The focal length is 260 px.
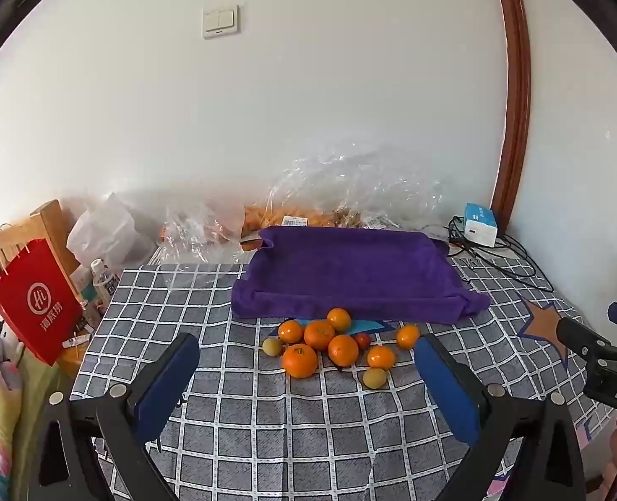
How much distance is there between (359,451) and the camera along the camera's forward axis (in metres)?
0.201

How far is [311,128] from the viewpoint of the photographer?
0.561 metres

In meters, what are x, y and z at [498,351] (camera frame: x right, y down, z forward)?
(0.286, 0.148, 0.285)

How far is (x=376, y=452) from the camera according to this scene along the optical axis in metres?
0.197

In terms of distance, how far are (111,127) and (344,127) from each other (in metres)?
0.635

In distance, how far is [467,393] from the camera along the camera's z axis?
0.200 feet

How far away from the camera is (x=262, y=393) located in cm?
26.4

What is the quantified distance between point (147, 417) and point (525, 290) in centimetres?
60.8

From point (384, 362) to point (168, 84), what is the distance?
0.727 m

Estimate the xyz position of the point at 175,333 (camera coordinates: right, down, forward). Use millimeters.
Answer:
(-196, 120, 331)

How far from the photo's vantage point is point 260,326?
35.4cm

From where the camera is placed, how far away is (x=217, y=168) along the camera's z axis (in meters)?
0.595

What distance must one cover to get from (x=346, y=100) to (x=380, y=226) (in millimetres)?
308

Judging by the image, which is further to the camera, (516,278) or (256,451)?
(516,278)

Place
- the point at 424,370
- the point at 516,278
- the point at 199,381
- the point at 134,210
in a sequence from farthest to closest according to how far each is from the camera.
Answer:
the point at 134,210 → the point at 516,278 → the point at 199,381 → the point at 424,370

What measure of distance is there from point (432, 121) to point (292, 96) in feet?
1.167

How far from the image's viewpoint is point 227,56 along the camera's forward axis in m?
0.457

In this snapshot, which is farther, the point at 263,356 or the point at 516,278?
the point at 516,278

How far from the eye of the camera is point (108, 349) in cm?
28.3

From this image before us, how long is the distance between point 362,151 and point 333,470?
2.042 feet

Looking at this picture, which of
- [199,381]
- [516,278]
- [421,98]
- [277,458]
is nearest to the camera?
[277,458]

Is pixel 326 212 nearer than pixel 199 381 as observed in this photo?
No

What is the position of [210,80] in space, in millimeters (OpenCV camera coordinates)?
(-231, -407, 483)
